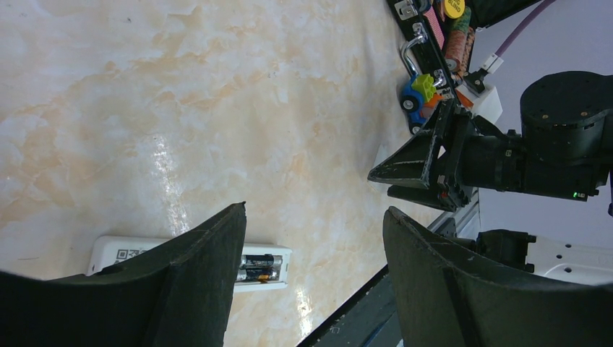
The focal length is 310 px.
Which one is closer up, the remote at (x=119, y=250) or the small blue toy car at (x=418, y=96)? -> the remote
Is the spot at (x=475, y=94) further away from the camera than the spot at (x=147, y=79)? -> Yes
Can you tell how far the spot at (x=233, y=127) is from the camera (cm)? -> Approximately 25.5 cm.
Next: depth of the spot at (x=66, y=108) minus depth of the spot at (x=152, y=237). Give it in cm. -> Roughly -3.5 cm.
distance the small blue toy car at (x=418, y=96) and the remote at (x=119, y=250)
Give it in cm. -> It comes to 42.0 cm.
